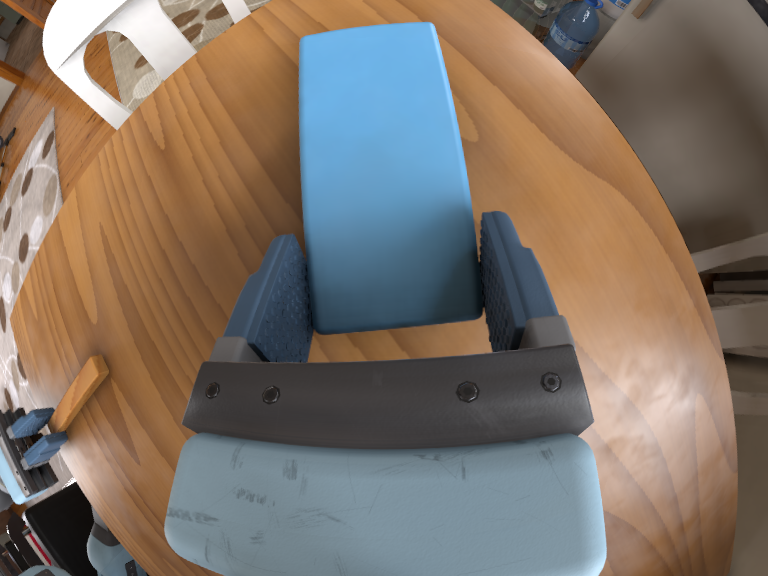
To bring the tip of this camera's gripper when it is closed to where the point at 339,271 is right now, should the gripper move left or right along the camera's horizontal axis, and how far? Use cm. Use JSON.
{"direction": "left", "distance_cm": 2.1}

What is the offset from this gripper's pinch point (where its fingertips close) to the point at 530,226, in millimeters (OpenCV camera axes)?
(80, -22, 35)

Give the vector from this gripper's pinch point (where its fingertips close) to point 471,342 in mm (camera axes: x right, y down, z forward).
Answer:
(44, 42, 37)

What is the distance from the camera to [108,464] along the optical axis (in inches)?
7.35

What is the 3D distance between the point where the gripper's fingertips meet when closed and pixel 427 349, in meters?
0.063

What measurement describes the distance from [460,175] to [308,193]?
6.2 cm

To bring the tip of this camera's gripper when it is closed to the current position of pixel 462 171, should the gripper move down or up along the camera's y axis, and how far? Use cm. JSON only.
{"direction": "up", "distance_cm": 3.5}

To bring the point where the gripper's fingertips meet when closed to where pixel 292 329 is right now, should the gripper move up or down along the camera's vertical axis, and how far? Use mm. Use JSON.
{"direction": "down", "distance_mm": 28}

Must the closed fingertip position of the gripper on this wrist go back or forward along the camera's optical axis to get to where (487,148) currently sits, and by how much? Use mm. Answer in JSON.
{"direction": "forward", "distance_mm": 37}

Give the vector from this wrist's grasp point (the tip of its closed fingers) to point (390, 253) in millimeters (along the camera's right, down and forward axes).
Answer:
(-1, -1, -8)

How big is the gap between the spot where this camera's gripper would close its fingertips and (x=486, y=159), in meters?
0.091

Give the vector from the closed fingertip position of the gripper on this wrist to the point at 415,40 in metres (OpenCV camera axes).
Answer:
(0.012, -0.106, -0.010)

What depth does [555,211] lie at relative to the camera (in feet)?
0.541

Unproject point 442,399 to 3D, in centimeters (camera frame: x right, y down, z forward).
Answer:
(1.2, 2.2, 6.0)

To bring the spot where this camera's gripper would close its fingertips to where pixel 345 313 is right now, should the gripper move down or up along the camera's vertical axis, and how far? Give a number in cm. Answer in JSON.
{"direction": "down", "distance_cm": 2.2}

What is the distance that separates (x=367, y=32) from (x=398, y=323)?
140 millimetres

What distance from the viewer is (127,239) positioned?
0.183 m

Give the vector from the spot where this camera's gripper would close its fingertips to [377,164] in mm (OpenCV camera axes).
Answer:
(-6, -37, -8)

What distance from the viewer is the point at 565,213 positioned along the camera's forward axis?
0.540 feet

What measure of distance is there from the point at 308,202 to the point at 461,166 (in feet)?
0.210
